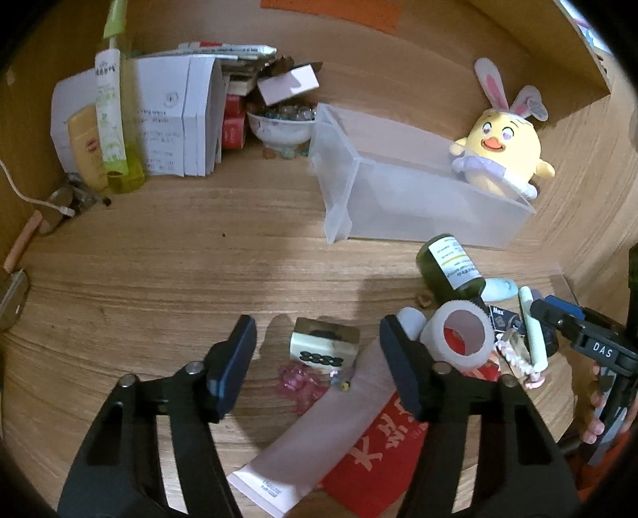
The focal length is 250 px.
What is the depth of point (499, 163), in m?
0.29
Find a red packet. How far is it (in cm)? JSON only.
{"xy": [379, 450], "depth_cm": 9.4}
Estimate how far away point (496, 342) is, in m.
0.15
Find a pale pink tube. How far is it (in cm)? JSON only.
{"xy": [319, 442], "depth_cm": 9.1}
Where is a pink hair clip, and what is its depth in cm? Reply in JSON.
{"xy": [301, 384], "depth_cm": 12.1}
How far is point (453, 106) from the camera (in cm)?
34.8
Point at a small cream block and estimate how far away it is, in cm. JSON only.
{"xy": [323, 345], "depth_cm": 11.5}
